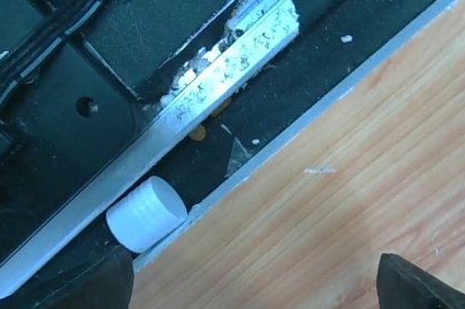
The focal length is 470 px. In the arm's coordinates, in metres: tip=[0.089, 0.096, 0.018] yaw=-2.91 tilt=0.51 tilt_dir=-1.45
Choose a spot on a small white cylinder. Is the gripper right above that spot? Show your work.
Small white cylinder: at (144, 215)
Where the gripper would land: (251, 244)
Offset right in the image ≈ -0.037 m
Offset up in the image ≈ 0.011 m
Image right, in the arm's axes = (cos(yaw), sin(yaw)) = (cos(-2.91), sin(-2.91)) = (-0.973, -0.230)
Image up, in the arm's axes = (-sin(yaw), cos(yaw)) = (0.230, -0.973)
Move = offset right · image right + offset up · image up = -0.037 · (-0.973, -0.230) + 0.011 · (0.230, -0.973) = (0.039, -0.002) m
Goal = tip + move = (0.089, 0.096) + (0.039, -0.002) = (0.128, 0.094) m
Length of the move = √(0.039² + (-0.002)²) = 0.039 m
Lined up (within 0.02 m)? 0.039 ≥ 0.02, so no
